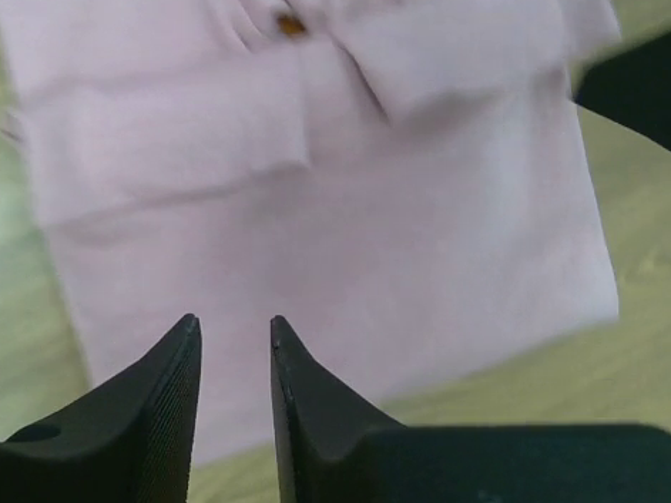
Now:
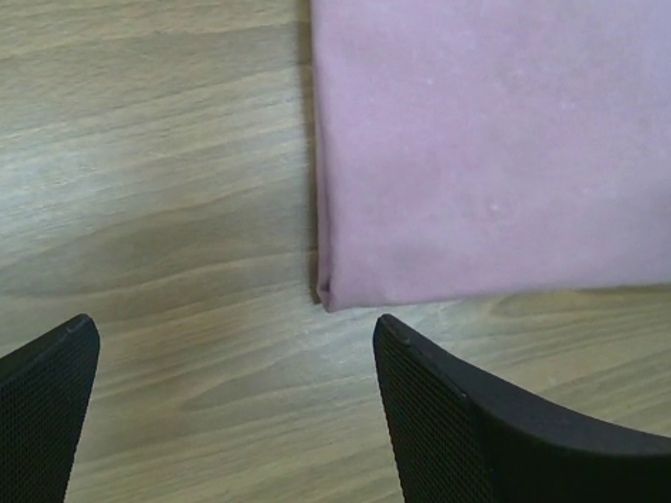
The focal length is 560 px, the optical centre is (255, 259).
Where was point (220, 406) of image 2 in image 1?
out of view
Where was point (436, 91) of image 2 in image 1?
[187, 263]
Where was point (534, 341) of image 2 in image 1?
hidden
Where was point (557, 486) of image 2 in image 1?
on the gripper
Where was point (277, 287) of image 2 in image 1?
hidden
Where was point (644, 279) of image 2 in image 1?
[446, 387]
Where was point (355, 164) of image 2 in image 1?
[113, 357]
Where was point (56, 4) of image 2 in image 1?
out of view
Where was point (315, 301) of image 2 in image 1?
hidden
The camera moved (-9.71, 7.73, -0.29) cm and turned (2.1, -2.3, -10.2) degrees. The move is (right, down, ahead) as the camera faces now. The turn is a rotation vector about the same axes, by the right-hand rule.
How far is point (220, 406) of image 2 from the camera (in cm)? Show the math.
Match in image 1: out of view, so can't triangulate
Depth: about 23.3 cm
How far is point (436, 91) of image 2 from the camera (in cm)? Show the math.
Match in image 1: (187, 263)
Lens distortion: small
With the camera's turn undone = (187, 263) rotated by (-2.1, 2.3, 10.2) degrees = (208, 273)
Shift in x = 208 - 436 = -228 px
Pixels from centre = 208 - 255 = -47 px
Depth = (focal length * move right - pixels from centre * move ahead) / shift = (560 * (-9.71) - (-47) * (-0.29)) / (-228) = (-5437.6 - 13.63) / (-228) = -5451.23 / (-228) = 23.9 cm
